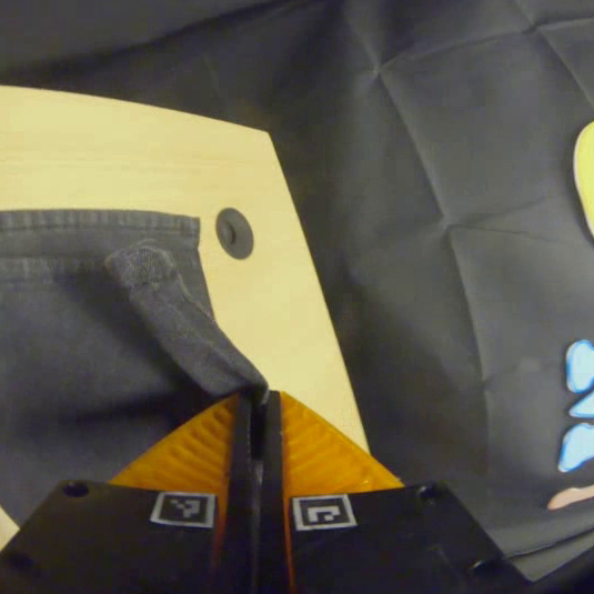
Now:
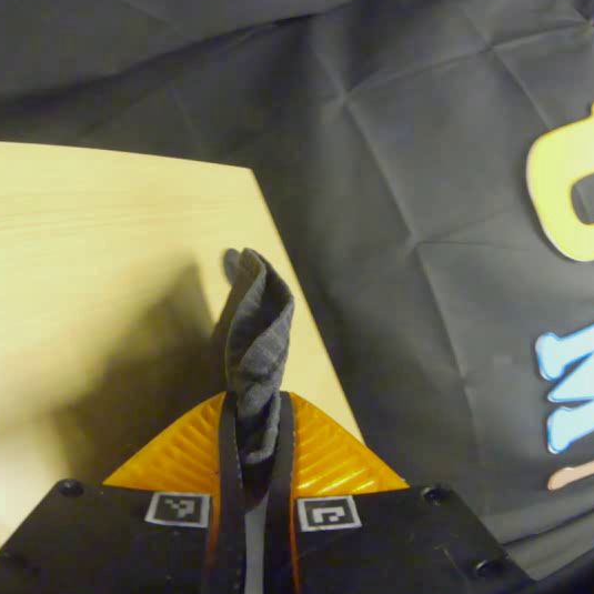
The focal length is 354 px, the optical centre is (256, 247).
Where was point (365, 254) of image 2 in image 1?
[392, 235]
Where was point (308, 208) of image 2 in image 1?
[334, 183]
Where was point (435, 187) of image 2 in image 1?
[472, 166]
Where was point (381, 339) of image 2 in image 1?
[400, 331]
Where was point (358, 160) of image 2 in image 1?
[390, 134]
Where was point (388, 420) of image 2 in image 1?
[397, 421]
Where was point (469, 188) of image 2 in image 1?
[508, 169]
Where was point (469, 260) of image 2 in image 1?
[504, 249]
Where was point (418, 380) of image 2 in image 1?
[435, 381]
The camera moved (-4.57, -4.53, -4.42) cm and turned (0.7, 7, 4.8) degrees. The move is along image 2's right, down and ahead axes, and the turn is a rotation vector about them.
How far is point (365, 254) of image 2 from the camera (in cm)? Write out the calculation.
Match in image 1: (392, 235)
Lens distortion: too large to triangulate
Depth by eye ≈ 61.6 cm
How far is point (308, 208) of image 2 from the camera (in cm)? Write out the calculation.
Match in image 1: (334, 183)
Lens distortion: too large to triangulate
Depth by eye ≈ 66.9 cm
